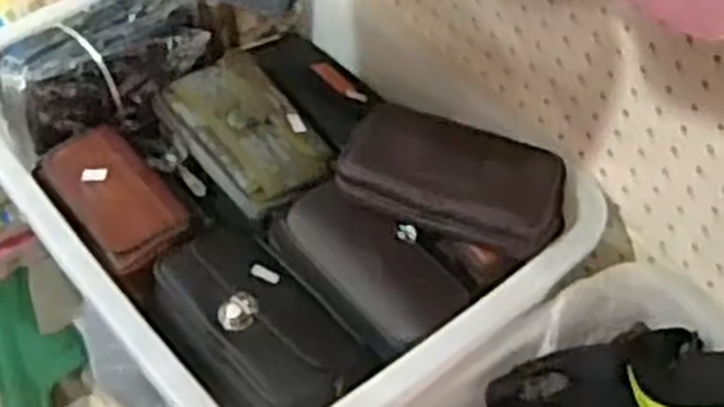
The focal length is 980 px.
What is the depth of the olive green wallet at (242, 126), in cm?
90.7
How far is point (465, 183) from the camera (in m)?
0.817
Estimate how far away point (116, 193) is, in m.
0.843
